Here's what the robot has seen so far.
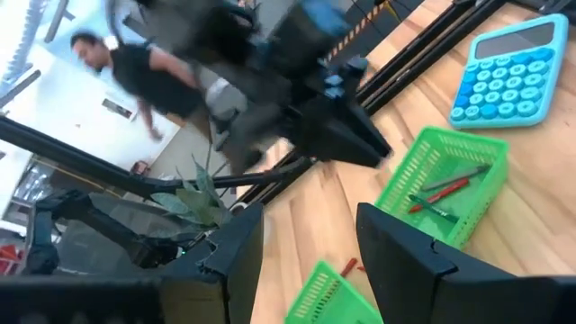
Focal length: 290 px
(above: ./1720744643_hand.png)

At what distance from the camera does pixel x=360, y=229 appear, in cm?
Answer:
10.1
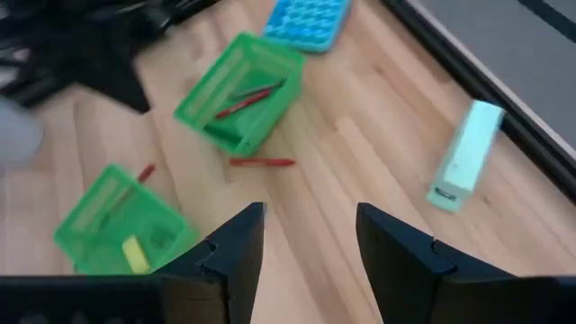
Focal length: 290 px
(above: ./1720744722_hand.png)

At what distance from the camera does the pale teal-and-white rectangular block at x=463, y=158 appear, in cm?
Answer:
27.9
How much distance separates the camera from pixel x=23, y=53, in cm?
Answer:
20.5
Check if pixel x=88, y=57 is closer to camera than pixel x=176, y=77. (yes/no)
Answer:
Yes
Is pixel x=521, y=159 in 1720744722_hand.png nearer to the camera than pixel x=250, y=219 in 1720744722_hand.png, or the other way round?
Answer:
pixel x=250, y=219 in 1720744722_hand.png
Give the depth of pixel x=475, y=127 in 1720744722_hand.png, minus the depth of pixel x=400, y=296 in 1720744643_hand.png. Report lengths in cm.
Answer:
22.0
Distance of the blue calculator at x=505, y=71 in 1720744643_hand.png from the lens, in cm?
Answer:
38.4
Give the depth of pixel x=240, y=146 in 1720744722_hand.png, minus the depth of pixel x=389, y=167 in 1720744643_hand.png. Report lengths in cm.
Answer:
-15.5
